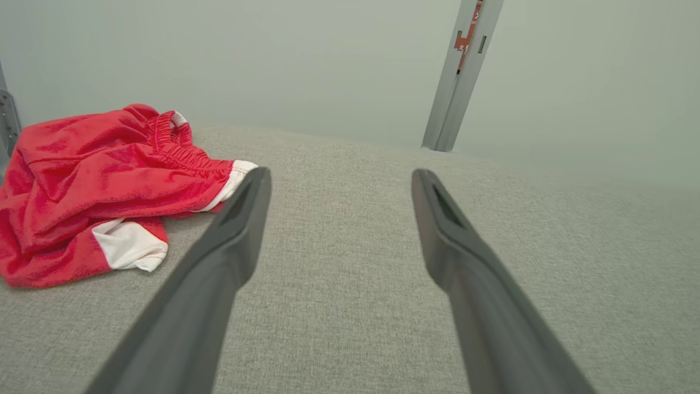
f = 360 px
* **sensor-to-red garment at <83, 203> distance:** 9 inches
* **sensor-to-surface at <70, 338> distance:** 8 inches
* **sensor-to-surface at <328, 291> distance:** 10 inches
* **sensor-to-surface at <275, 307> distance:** 9 inches
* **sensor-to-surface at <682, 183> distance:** 35 inches
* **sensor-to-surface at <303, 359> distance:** 9 inches
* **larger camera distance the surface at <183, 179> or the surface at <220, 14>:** the surface at <220, 14>
